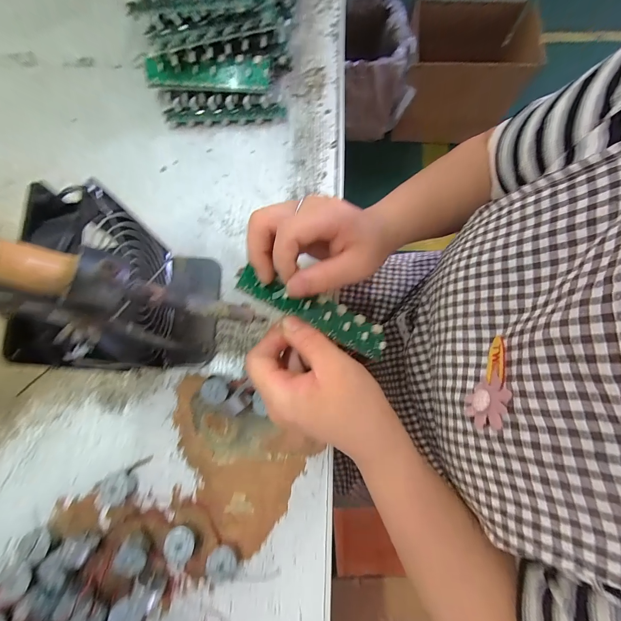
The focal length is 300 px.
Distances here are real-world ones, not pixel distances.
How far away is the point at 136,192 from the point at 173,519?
0.322 m

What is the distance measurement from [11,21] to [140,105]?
26.5 cm

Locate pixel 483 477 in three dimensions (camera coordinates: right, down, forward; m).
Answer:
(0.118, 0.114, 0.205)

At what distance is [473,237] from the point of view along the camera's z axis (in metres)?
0.258

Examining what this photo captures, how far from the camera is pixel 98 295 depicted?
141mm

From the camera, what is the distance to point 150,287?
16.8 centimetres

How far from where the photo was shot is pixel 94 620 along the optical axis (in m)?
0.221

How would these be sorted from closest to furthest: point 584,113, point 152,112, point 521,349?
point 521,349, point 584,113, point 152,112

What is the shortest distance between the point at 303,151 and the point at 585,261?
281 mm

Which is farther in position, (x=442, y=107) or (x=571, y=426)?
(x=442, y=107)

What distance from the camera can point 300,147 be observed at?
343 millimetres

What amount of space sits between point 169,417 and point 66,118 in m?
0.355

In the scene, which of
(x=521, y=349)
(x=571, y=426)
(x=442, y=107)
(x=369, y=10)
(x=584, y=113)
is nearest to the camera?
(x=571, y=426)

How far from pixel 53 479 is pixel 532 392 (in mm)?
379

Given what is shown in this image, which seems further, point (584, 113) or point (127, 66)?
point (127, 66)

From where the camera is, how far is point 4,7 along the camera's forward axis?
41.2 centimetres

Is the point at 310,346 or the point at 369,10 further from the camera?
the point at 369,10

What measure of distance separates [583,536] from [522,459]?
0.040 m

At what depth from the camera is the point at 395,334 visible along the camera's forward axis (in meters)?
0.406

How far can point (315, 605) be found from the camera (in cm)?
24.2

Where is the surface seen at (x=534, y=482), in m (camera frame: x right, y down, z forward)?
(0.132, 0.101, 0.177)

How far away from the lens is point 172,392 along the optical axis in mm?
280

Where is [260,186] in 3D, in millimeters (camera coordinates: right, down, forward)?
(-55, -136, 328)
